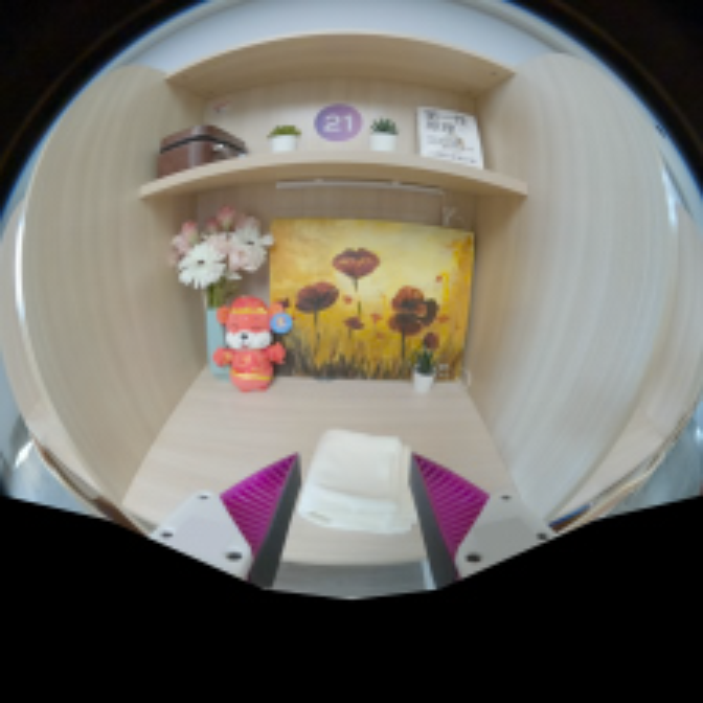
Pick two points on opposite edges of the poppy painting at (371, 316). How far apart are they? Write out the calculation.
Physical size ≈ 38.4 cm
Opposite edges: (371, 221), (371, 378)
Size in pixels = 378 - 221 = 157 px
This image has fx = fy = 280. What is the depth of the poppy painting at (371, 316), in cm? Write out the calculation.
Distance from the camera = focal length × physical size / size in pixels = 280 × 38.4 / 157 = 68.5 cm
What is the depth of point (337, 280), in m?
0.62
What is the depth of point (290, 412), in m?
0.59
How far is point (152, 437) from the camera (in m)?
0.46
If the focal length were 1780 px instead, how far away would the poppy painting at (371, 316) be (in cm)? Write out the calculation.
Distance from the camera = focal length × physical size / size in pixels = 1780 × 38.4 / 157 = 435.4 cm
